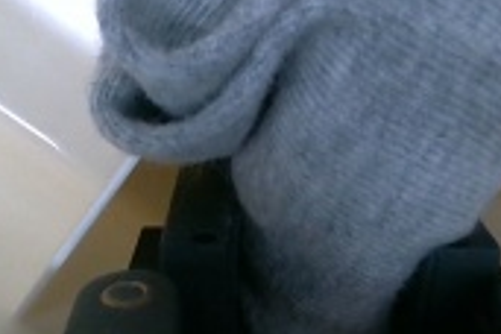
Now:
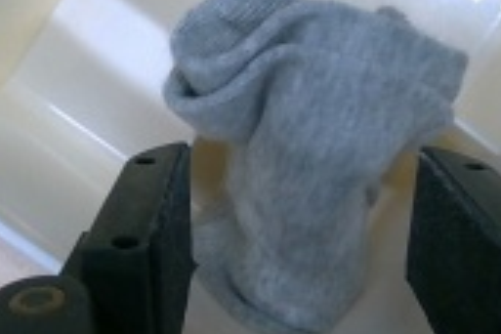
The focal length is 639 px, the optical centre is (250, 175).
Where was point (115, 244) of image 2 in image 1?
on the gripper
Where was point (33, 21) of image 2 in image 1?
out of view
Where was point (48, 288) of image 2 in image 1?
on the gripper
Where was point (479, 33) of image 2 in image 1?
out of view
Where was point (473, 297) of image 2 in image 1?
on the gripper
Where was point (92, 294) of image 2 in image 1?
on the gripper
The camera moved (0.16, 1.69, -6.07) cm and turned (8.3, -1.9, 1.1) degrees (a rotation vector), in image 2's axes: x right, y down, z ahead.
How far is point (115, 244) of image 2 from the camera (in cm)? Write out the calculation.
Same point in image 1: it moves with the camera, so can't triangulate
Estimated depth: about 7.5 cm
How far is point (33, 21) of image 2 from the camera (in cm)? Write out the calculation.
Same point in image 1: out of view, so can't triangulate
Estimated depth: about 17.7 cm
